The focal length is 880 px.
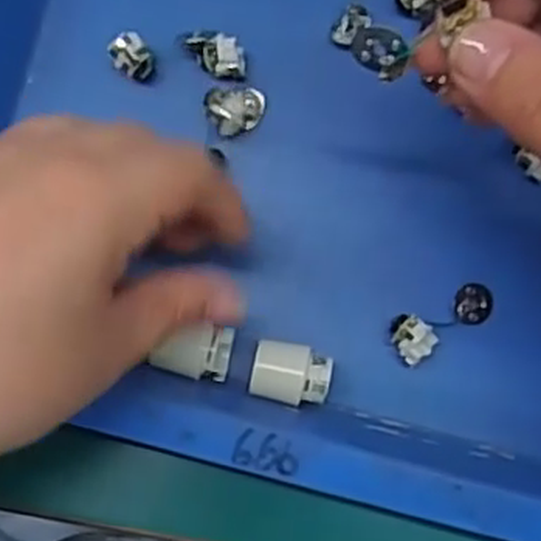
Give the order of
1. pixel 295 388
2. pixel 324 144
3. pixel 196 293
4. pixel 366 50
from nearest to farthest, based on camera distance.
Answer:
pixel 366 50 → pixel 196 293 → pixel 295 388 → pixel 324 144

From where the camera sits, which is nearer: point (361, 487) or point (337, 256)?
point (361, 487)

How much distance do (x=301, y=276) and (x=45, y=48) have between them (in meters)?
0.126

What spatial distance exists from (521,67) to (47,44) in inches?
7.54

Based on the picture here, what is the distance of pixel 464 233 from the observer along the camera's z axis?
32.1cm

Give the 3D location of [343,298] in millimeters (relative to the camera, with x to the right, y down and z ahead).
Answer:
(27, 10, 324)

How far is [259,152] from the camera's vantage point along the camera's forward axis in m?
0.328

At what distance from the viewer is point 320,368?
0.985 ft

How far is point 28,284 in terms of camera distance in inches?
8.17

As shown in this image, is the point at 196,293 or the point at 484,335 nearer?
the point at 196,293

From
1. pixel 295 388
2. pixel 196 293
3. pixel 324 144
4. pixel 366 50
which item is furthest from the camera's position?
pixel 324 144

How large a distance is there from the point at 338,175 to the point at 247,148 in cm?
3.5

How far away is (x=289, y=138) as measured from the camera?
329 millimetres

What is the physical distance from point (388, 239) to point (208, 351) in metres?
0.079

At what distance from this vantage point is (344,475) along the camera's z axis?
11.08 inches

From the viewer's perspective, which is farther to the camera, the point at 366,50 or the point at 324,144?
the point at 324,144

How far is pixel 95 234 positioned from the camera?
217 mm

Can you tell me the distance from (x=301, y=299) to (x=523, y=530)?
0.361ft

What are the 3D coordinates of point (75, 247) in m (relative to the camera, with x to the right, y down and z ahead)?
(-0.047, -0.006, 0.214)

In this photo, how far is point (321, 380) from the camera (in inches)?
11.74

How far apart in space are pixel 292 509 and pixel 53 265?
24.7 cm

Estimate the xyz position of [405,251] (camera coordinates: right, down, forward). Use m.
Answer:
(0.049, -0.007, 0.324)

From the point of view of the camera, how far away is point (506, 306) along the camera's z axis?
1.058 ft
